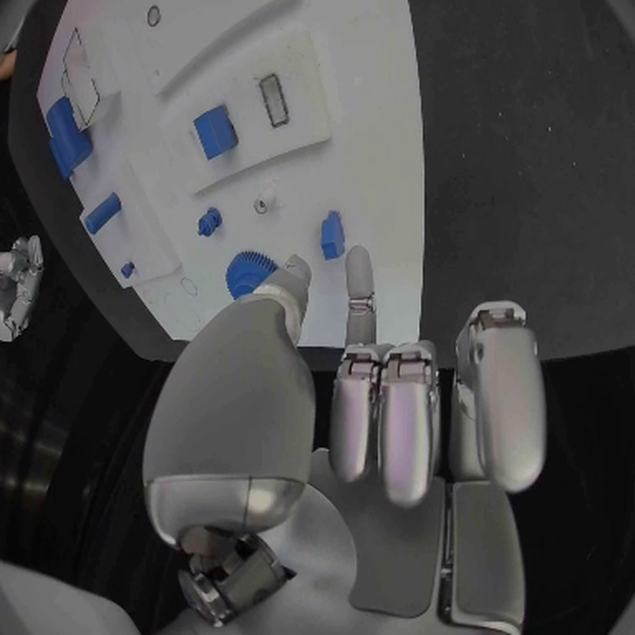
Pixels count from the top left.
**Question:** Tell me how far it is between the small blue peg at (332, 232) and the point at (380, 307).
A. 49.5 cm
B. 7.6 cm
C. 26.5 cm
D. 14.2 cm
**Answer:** B. 7.6 cm

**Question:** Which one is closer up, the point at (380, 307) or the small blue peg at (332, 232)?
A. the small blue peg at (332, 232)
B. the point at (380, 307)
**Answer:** A. the small blue peg at (332, 232)

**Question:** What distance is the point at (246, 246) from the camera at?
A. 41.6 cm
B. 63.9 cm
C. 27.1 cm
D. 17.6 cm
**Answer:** D. 17.6 cm

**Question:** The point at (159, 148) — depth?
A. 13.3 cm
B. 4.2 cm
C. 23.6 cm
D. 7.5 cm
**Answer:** A. 13.3 cm

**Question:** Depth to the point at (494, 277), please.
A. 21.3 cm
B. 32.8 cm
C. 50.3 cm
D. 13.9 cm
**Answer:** D. 13.9 cm

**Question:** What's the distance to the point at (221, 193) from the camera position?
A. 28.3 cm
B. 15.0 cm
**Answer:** B. 15.0 cm

